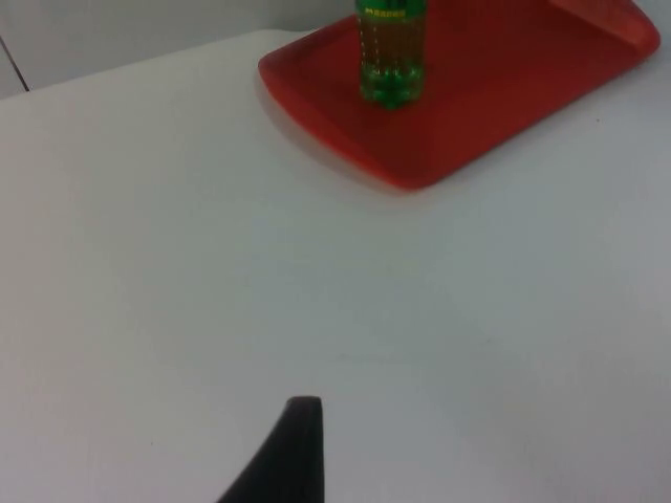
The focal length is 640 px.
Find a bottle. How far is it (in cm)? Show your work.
Position in the image: (392, 25)
Endpoints: (361, 53), (423, 53)
Apparent span = 423 - 361 = 62 px
Actual span ≈ 5.8 cm
Depth = focal length * actual span / apparent span = 640 * 5.8 / 62 = 59.9 cm
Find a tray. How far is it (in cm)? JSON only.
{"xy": [509, 62], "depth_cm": 67.2}
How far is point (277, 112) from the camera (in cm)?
64.8
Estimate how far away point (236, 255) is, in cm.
52.7
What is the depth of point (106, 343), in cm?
47.9
